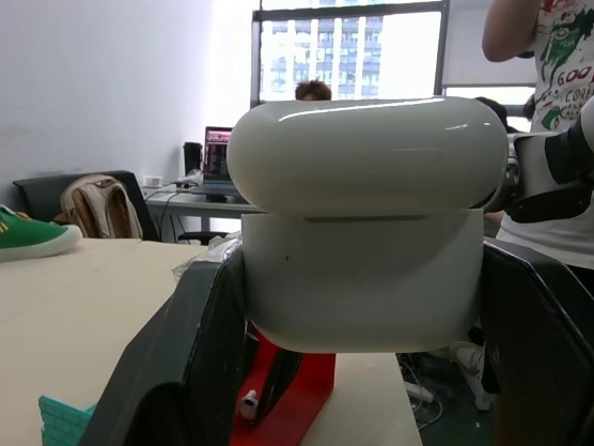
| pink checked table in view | no |
